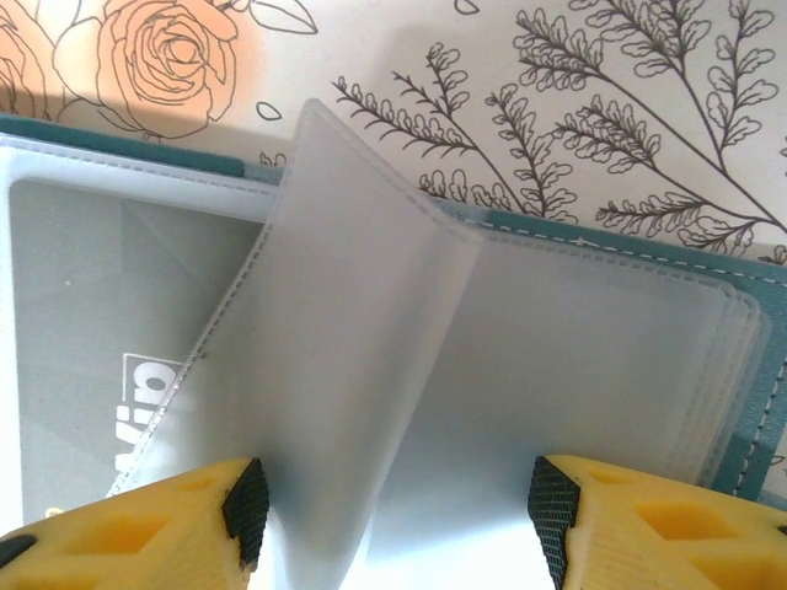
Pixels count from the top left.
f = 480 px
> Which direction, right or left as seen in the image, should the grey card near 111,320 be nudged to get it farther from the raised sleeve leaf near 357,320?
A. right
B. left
B
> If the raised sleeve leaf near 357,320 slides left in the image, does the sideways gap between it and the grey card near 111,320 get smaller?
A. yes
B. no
A
